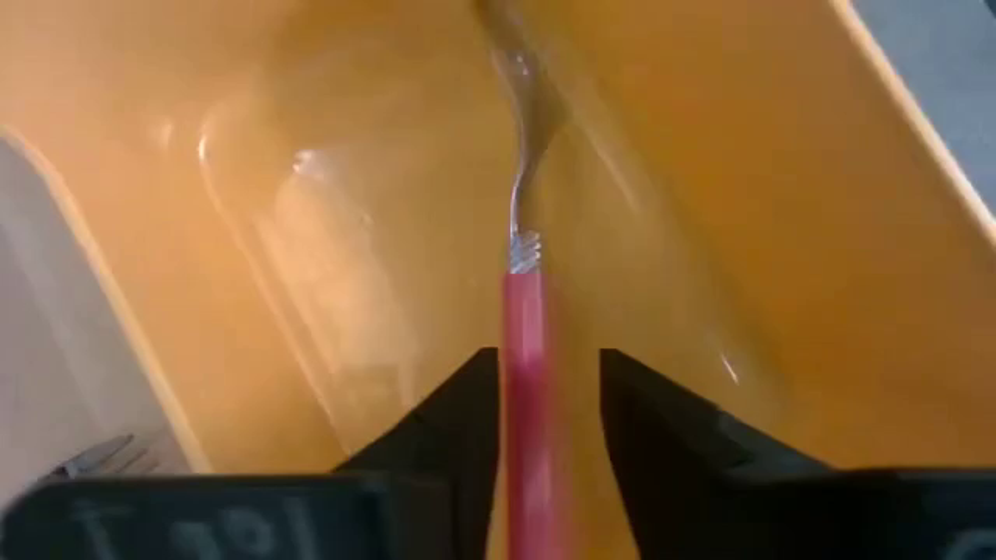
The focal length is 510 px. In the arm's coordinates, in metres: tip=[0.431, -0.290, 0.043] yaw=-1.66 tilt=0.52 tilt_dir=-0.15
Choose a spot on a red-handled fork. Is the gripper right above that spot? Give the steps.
Red-handled fork: at (525, 329)
Where the gripper would land: (547, 365)
Error right in the image ≈ -0.006 m
Error up in the image ≈ 0.009 m
Image right, in the arm's axes = (cos(yaw), sin(yaw)) = (cos(-1.66), sin(-1.66)) = (-0.089, -0.996)
Image up, in the arm's axes = (-sin(yaw), cos(yaw)) = (0.996, -0.089)
Move = error right × image right + error up × image up = -0.006 × (-0.089, -0.996) + 0.009 × (0.996, -0.089) = (0.009, 0.005) m
Goal = tip + move = (0.431, -0.290) + (0.009, 0.005) = (0.440, -0.285) m
Length of the move = √(0.009² + 0.005²) = 0.010 m
Lined up (within 0.02 m)? 0.010 < 0.02, so yes
